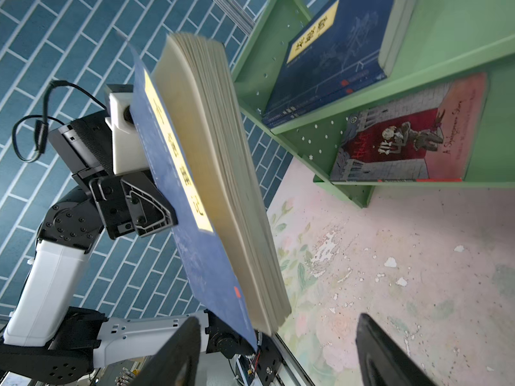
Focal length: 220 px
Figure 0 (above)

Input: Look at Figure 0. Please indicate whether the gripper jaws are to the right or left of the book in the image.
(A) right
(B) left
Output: B
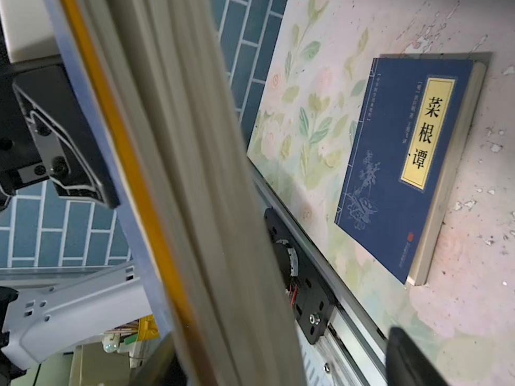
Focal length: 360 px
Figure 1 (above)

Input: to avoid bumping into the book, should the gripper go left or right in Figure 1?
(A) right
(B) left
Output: B
